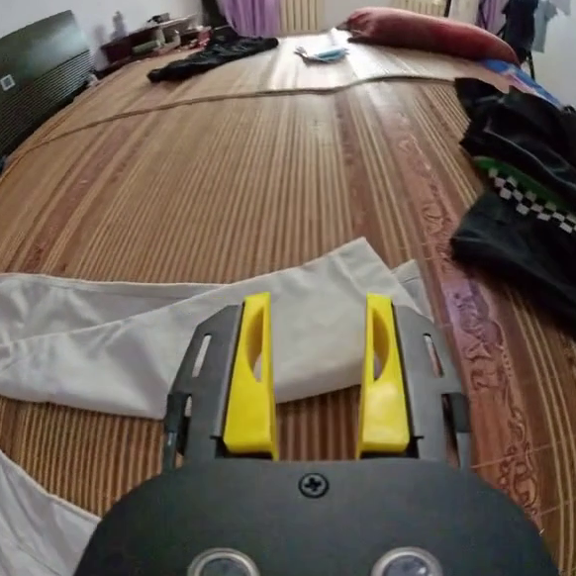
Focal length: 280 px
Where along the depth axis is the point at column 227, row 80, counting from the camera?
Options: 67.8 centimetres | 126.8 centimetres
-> 67.8 centimetres
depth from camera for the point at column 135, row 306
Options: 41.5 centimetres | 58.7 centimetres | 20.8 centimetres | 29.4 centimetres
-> 29.4 centimetres
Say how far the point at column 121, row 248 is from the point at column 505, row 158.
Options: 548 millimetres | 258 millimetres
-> 548 millimetres
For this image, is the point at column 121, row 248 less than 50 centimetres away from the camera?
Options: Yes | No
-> Yes
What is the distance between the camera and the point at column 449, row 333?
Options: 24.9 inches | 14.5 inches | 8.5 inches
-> 8.5 inches
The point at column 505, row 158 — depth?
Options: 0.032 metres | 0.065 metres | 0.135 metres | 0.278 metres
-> 0.278 metres
